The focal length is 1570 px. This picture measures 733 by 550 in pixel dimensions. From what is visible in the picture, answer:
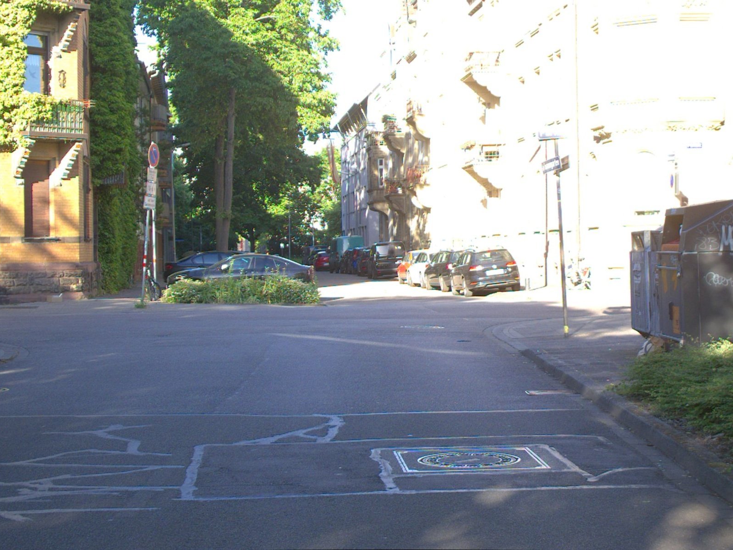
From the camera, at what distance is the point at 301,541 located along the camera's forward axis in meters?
8.26

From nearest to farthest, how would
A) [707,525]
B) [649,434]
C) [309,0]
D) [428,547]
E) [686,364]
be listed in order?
[428,547], [707,525], [649,434], [686,364], [309,0]

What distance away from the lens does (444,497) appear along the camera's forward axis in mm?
9601

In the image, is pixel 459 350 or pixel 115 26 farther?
pixel 115 26

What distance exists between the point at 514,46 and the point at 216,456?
4989 cm

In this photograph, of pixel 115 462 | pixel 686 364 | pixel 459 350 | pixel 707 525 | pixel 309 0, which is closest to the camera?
pixel 707 525

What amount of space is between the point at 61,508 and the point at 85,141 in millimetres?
33477

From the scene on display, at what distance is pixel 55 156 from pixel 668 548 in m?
35.6

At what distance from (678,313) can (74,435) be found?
678 centimetres

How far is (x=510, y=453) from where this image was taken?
451 inches

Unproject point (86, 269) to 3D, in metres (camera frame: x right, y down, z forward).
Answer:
(-7.54, -0.15, 42.40)

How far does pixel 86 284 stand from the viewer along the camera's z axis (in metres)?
42.4

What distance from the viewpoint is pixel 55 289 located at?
4163cm

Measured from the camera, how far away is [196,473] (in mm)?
10624

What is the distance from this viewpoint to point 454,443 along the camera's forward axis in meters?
12.0

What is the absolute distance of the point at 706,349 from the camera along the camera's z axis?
1380 centimetres

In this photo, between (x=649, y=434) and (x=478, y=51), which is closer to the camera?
(x=649, y=434)

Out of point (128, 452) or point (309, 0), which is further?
point (309, 0)

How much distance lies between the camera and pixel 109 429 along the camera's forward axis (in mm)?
13327

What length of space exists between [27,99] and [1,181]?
2.22 meters

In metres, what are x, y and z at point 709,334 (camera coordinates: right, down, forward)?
(3.40, 0.58, 15.53)

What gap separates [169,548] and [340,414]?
6249mm

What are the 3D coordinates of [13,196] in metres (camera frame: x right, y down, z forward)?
(-9.12, -2.00, 40.68)
